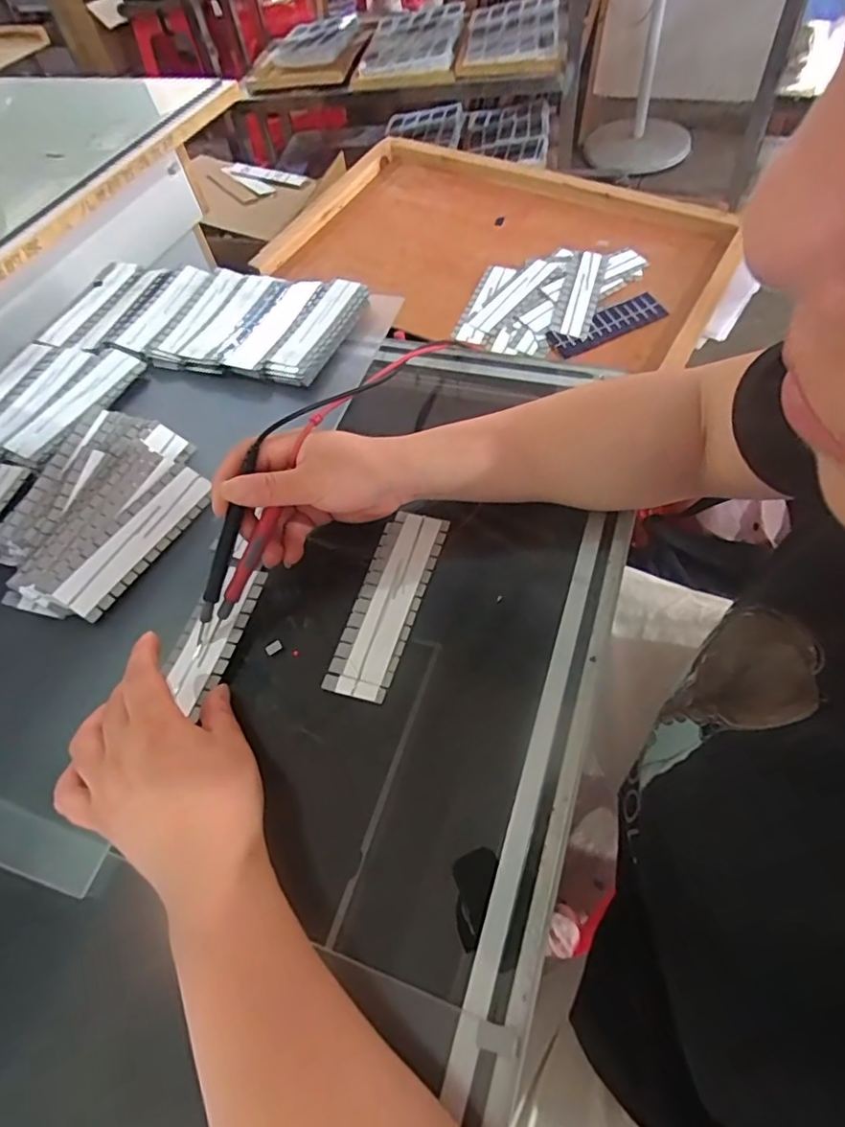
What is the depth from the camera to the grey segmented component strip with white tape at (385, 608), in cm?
37.3
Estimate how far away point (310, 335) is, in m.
0.502
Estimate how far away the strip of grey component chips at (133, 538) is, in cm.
39.6
